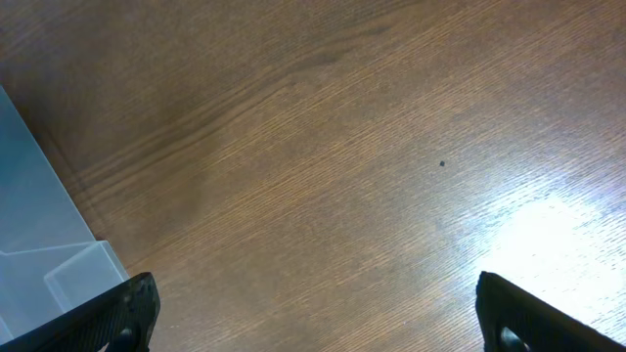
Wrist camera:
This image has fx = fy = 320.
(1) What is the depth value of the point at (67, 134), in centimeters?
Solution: 31.1 cm
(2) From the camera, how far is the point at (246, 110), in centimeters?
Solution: 29.9 cm
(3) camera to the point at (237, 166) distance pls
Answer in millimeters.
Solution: 299 mm
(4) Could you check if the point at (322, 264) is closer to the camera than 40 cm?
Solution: yes
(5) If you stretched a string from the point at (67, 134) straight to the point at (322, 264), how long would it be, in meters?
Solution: 0.280 m
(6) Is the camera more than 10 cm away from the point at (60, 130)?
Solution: yes
